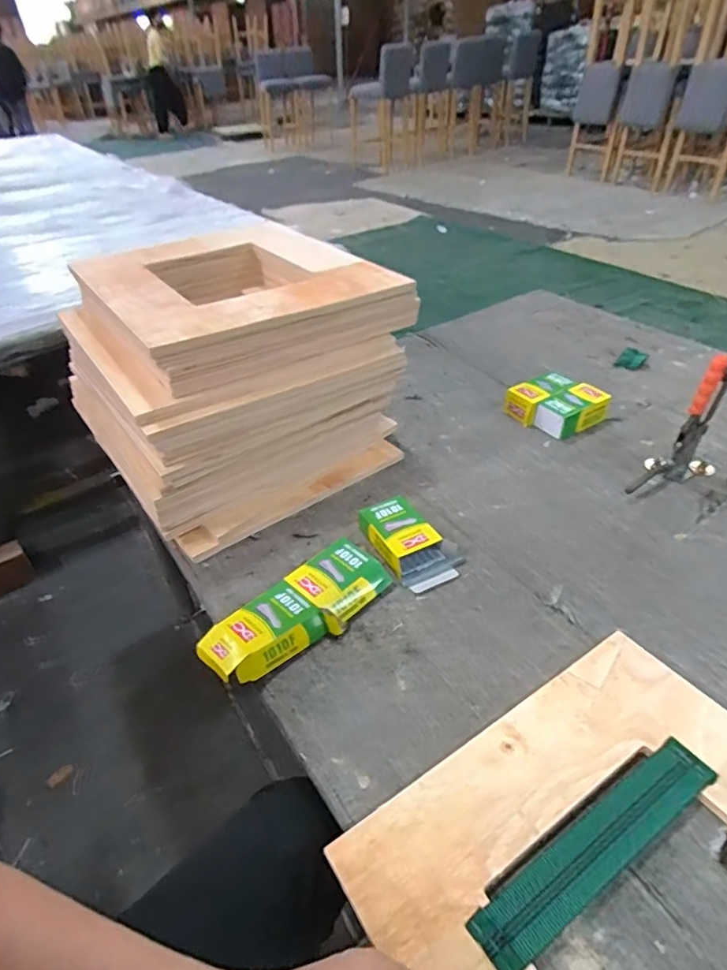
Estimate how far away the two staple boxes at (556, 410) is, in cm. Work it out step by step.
Endpoints: (507, 389), (603, 421)
Physical size ≈ 18.9 cm
Size in the image = √((603 - 507)² + (421 - 389)²) = 101 px
Focal length ≈ 550 px
Distance from the camera = focal length · physical size / size in the image = 550 · 18.9 / 101 = 102.9 cm
